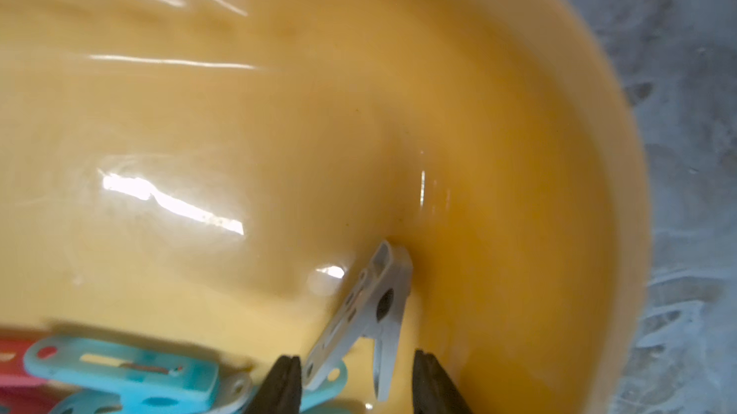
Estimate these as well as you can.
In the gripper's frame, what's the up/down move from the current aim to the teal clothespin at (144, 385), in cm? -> down: 1.5 centimetres
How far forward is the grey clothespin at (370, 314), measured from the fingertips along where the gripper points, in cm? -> 1.5 centimetres
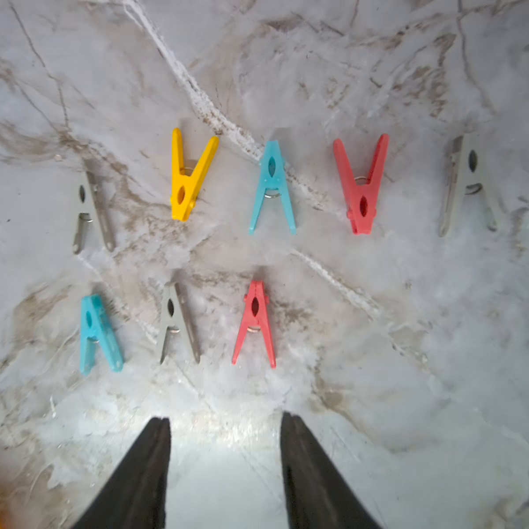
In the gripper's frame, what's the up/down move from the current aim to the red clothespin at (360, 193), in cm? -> up: 4.3 centimetres
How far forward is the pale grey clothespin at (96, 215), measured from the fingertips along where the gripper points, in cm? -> 13.5 centimetres
